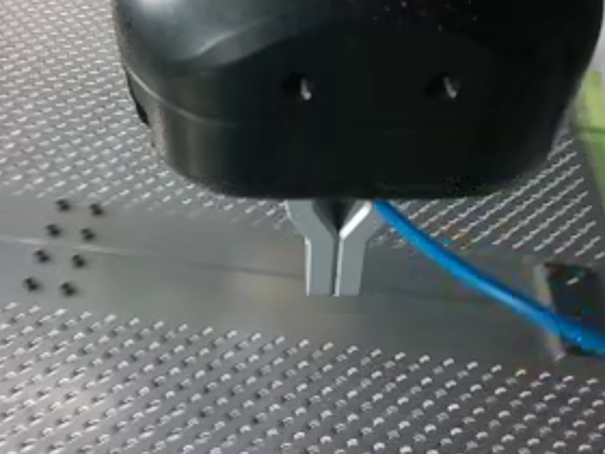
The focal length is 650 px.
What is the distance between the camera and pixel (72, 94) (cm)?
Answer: 70.2 centimetres
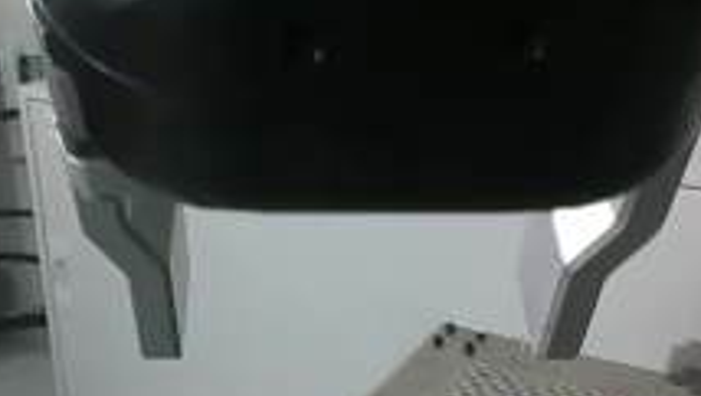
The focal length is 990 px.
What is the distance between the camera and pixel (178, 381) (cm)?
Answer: 181.2 centimetres
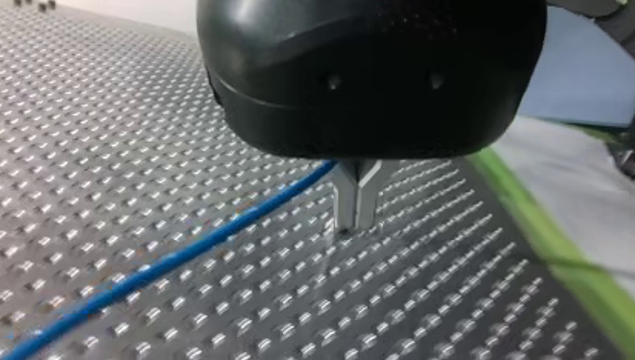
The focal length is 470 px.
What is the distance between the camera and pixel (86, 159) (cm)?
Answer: 31.2 centimetres
